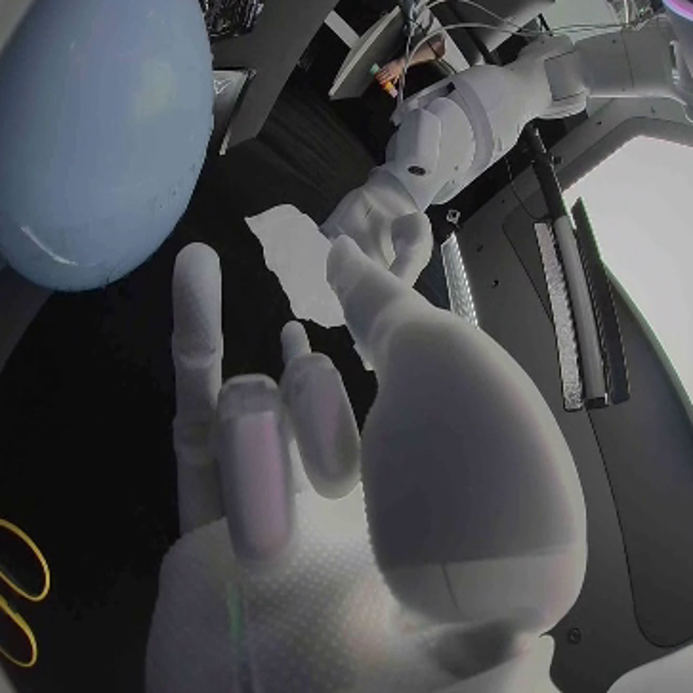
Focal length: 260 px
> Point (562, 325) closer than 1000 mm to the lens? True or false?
true
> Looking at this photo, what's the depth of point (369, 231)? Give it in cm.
24.9 cm
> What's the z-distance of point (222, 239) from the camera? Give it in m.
0.786 m
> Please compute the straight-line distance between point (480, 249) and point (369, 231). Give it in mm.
2410 mm
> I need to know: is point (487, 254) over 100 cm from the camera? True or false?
true
